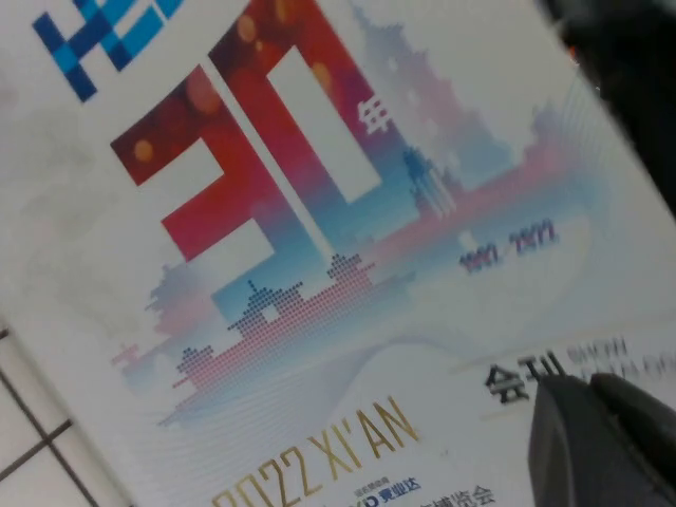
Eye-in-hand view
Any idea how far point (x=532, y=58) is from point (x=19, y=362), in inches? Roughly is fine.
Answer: 8 inches or so.
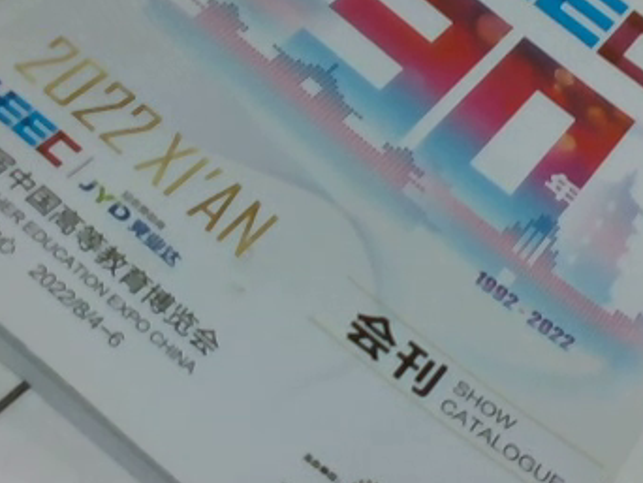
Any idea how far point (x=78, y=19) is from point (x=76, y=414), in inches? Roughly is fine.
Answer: 5 inches or so.
